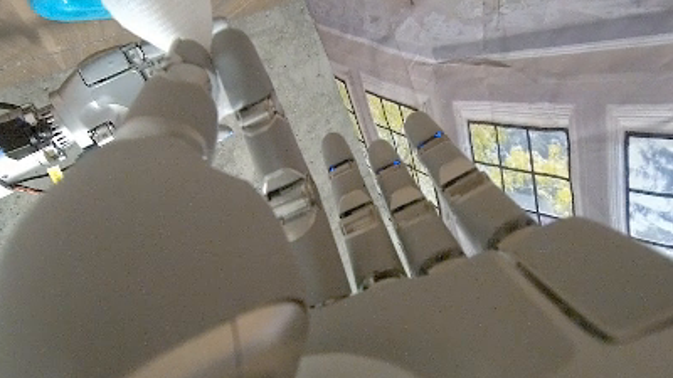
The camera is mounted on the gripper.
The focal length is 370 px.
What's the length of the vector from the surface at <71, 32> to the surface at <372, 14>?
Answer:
roughly 49.8 cm
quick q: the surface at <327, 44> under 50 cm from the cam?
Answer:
no
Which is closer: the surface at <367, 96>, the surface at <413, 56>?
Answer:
the surface at <413, 56>
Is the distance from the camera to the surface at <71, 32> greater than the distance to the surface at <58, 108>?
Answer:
yes
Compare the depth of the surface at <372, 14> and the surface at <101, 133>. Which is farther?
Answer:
the surface at <372, 14>
